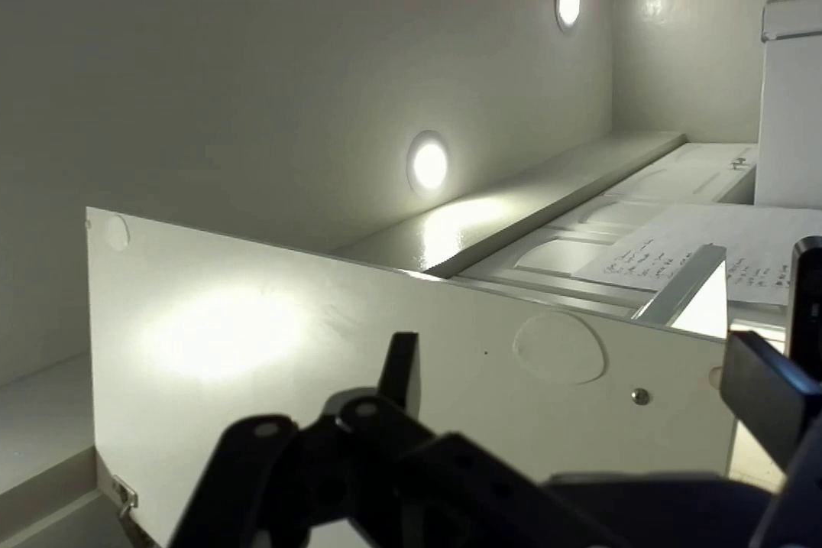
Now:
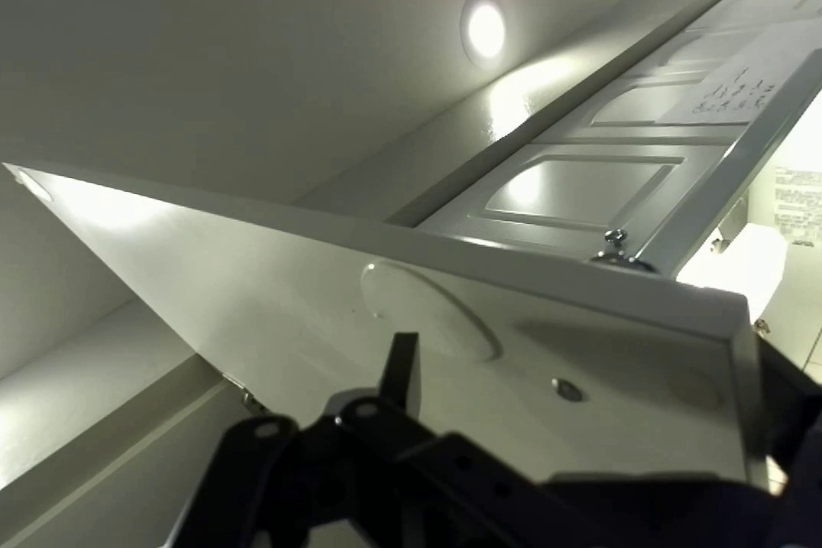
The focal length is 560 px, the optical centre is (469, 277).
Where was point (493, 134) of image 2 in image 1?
[424, 262]
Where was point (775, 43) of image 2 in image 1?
[676, 222]
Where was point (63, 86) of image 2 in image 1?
out of view
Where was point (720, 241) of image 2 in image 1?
hidden
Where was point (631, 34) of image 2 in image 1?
[558, 189]
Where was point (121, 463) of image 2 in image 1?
out of view
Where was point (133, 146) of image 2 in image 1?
[57, 225]
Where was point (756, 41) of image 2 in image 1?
[661, 216]
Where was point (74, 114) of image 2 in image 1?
[1, 186]
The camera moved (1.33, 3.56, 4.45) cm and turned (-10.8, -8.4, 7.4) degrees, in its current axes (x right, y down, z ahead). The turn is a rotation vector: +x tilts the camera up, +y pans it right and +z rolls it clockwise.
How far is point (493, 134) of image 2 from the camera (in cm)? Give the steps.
Same point in image 1: (424, 262)
Lens distortion: small
Without the rotation = (424, 262) rotated by (10.8, 8.4, -7.4) degrees = (498, 155)
Disparity in y = 155 - 134 = 21 px
Pixels from centre = 155 - 277 = -122 px
Depth = (focal length · move down - pixels from centre · move ahead) / disparity = (560 · 3.56 - (-122) · 4.45) / 21 = (1993.6 - (-542.9)) / 21 = 2536.5 / 21 = 120.8 cm
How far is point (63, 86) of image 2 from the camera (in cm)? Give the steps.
Same point in image 1: out of view, so can't triangulate
Depth by eye ≈ 90.9 cm
